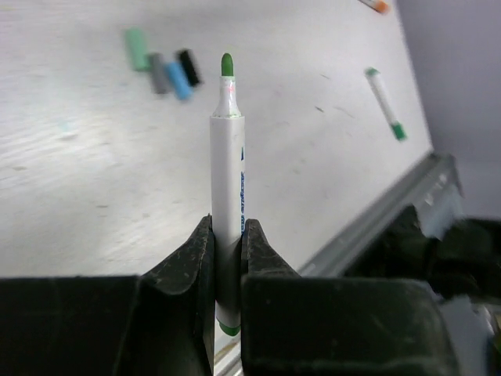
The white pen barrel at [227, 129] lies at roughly 4.1in from the camera.
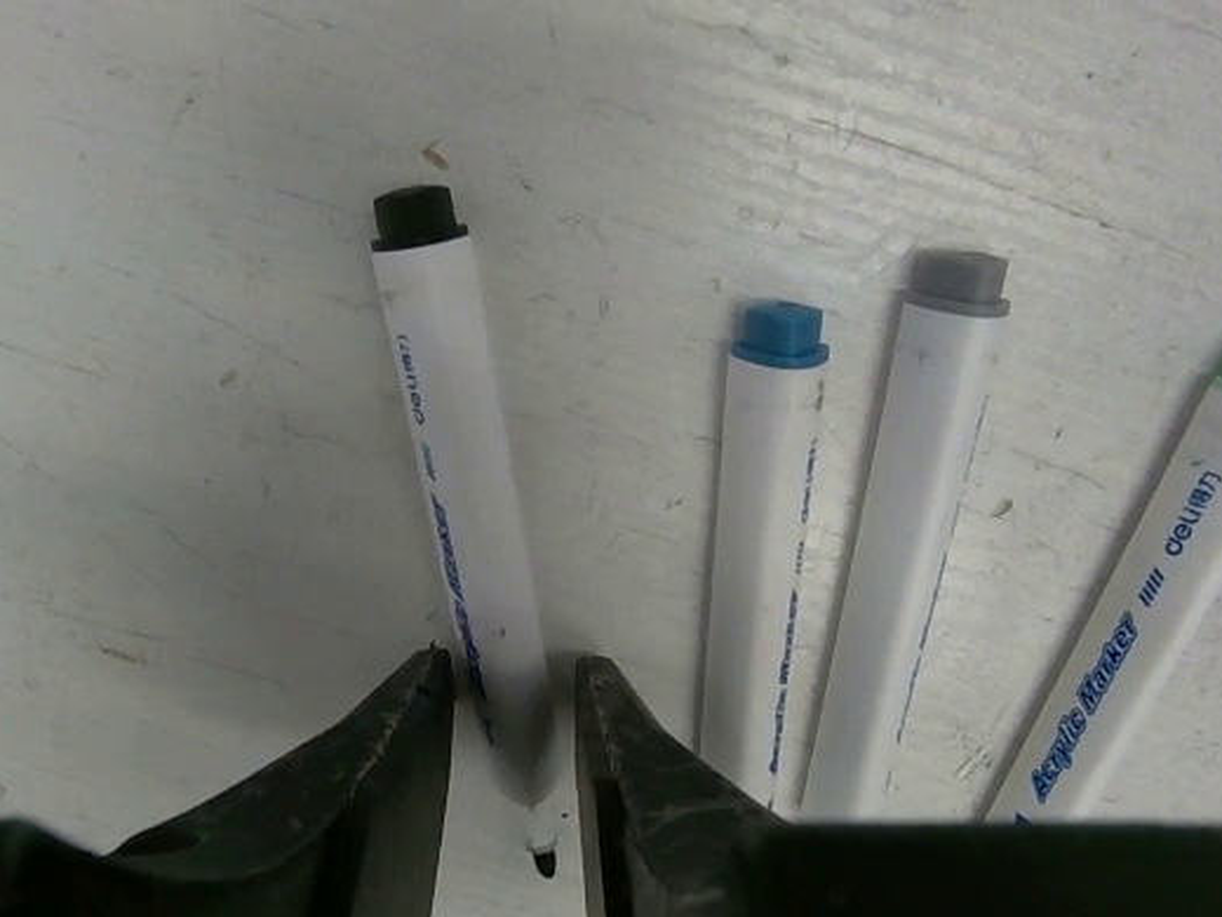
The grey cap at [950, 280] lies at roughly 4.6in from the camera.
